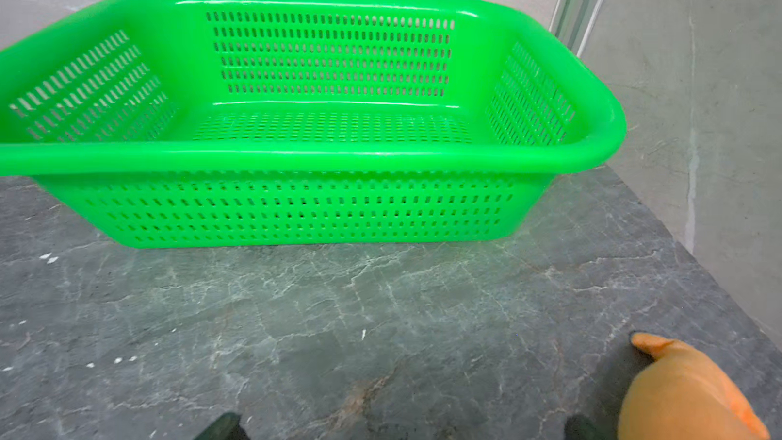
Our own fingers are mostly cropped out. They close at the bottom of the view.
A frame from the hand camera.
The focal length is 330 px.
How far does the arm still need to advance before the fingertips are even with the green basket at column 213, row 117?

Roughly 27.7 centimeters ahead of the tips.

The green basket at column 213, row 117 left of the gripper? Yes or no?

Yes.

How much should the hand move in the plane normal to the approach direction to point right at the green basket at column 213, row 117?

Go 19.6 centimeters to the left and 4.6 centimeters up.

